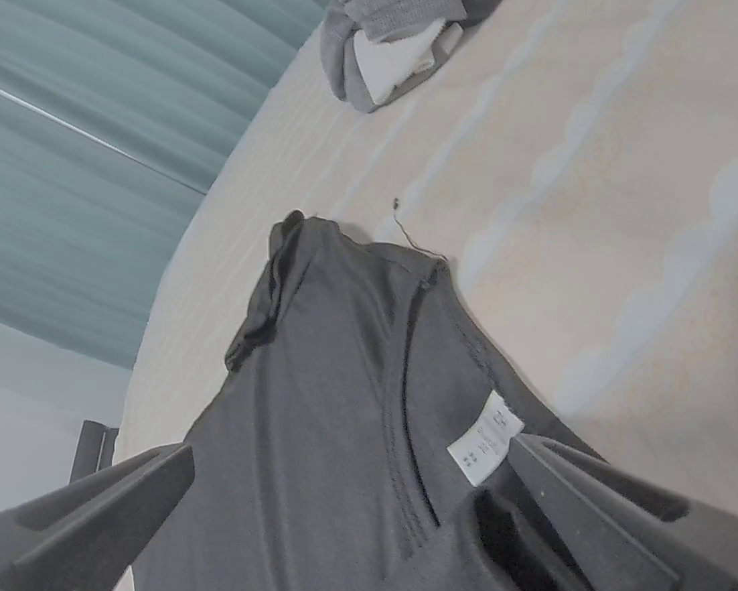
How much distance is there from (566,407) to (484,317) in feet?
0.17

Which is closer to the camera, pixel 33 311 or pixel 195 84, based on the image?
pixel 195 84

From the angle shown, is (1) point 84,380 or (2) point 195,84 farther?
(1) point 84,380

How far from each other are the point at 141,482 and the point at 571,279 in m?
0.15

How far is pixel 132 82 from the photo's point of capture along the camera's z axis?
3.561ft

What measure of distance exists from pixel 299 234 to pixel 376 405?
0.584 feet

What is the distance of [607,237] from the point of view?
0.394 feet

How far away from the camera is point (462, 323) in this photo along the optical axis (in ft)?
0.51

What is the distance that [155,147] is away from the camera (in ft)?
4.25

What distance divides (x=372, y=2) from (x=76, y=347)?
270.3 cm

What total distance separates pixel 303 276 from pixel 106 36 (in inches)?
61.30

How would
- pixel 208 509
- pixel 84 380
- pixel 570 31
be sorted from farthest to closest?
1. pixel 84 380
2. pixel 208 509
3. pixel 570 31

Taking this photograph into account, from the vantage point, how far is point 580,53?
149 millimetres

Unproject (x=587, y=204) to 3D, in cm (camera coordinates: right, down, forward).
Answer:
(9.3, -3.7, 13.0)

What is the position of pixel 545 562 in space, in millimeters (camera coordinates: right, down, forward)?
(59, 87, 91)

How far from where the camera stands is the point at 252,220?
0.50 m

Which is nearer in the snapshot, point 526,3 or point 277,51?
point 526,3

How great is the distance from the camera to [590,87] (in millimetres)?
141

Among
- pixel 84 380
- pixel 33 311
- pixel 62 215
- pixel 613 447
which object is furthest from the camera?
pixel 84 380

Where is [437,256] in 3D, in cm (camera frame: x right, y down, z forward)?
(3.8, -2.1, 18.7)

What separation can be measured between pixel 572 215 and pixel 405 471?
0.13 metres

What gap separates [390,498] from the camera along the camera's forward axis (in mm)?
150

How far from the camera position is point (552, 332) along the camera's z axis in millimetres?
127
